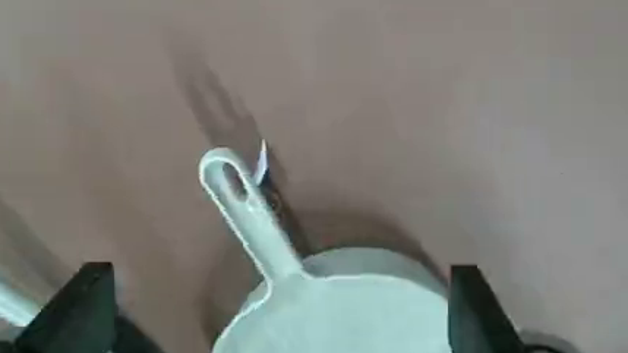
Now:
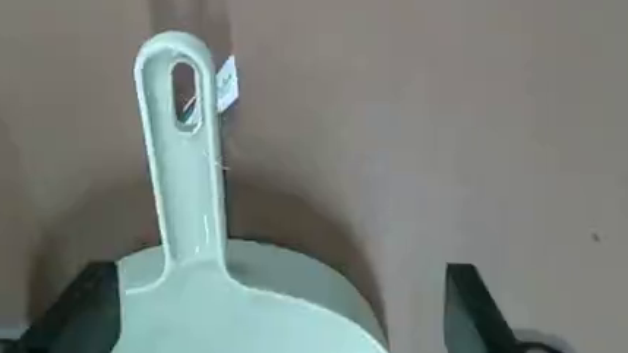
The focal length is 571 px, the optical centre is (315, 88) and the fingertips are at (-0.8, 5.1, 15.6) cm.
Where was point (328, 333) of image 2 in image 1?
[394, 294]
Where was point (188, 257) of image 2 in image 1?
[280, 274]
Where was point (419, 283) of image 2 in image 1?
[449, 239]
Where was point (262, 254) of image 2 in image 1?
[331, 256]
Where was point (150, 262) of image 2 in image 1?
[263, 284]
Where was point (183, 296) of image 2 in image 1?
[289, 300]
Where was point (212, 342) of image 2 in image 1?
[328, 323]
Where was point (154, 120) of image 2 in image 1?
[225, 203]
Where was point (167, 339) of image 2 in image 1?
[293, 334]
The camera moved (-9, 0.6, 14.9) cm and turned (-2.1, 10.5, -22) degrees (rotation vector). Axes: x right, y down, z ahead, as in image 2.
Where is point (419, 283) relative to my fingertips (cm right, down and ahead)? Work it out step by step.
In image 1: (449, 239)
Lens distortion: small
Corrected for the turn = (449, 239) rotated by (2.1, -10.5, 22) degrees = (284, 233)
Shift in x = 284 − 419 = -135 px
Pixels from centre = 284 − 315 = -31 px
Depth = (focal length × move right − pixels from centre × move ahead) / shift = (571 × (-9) − (-31) × 14.9) / (-135) = (-5139 − (-461.9)) / (-135) = -4677.1 / (-135) = 34.6 cm
Right of the camera = (x − centre x) × depth / focal length = (419 − 315) × 34.6 / 571 = 6.3 cm
Down from the camera = (y − centre y) × depth / focal length = (283 − 88) × 34.6 / 571 = 11.8 cm
Offset = (right, down, depth) − fingertips = (6.3, 11.8, 34.6) − (-0.8, 5.1, 15.6) = (7.1, 6.7, 19.0) cm
If I closed now, would that point be between the fingertips? no
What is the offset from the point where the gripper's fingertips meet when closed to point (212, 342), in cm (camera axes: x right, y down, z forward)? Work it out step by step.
In image 1: (328, 323)
Lens distortion: small
Corrected for the turn = (328, 323) rotated by (2.1, -10.5, 22) degrees = (139, 273)
Shift in x = 139 − 212 = -73 px
Pixels from centre = 139 − 315 = -176 px
Depth = (focal length × move right − pixels from centre × move ahead) / shift = (571 × (-9) − (-176) × 14.9) / (-73) = (-5139 − (-2622.4)) / (-73) = -2516.6 / (-73) = 34.5 cm
Right of the camera = (x − centre x) × depth / focal length = (212 − 315) × 34.5 / 571 = -6.2 cm
Down from the camera = (y − centre y) × depth / focal length = (342 − 88) × 34.5 / 571 = 15.3 cm
Offset = (right, down, depth) − fingertips = (-6.2, 15.3, 34.5) − (-0.8, 5.1, 15.6) = (-5.4, 10.2, 18.9) cm
If I closed now, would that point be between the fingertips? no
